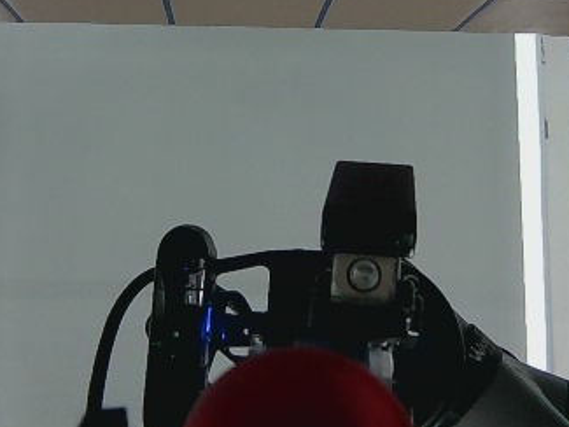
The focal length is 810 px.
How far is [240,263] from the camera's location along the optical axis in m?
0.344

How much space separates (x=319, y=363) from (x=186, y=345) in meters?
0.164

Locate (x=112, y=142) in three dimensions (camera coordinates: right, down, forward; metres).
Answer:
(-0.502, -0.208, 2.388)

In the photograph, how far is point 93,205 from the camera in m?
2.390

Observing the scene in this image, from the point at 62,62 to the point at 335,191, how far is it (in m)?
2.252

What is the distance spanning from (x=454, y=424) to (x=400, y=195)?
19.4 cm

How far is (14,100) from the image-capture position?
237.5 centimetres

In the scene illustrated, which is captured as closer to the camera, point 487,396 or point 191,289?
point 191,289

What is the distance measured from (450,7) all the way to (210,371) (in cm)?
94.9

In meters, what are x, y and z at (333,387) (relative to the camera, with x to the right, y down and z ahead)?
(0.011, 0.038, 0.182)

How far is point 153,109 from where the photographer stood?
2.390 m

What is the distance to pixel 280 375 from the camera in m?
0.184

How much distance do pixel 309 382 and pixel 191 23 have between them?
1.183m

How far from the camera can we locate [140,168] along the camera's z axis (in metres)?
2.393

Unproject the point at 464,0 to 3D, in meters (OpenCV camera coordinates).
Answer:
(0.267, -0.314, 1.175)

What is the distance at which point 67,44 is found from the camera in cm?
237.6

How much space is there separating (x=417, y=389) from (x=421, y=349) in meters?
0.020

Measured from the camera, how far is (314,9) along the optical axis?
1219 mm

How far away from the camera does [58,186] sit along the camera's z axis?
2385 millimetres
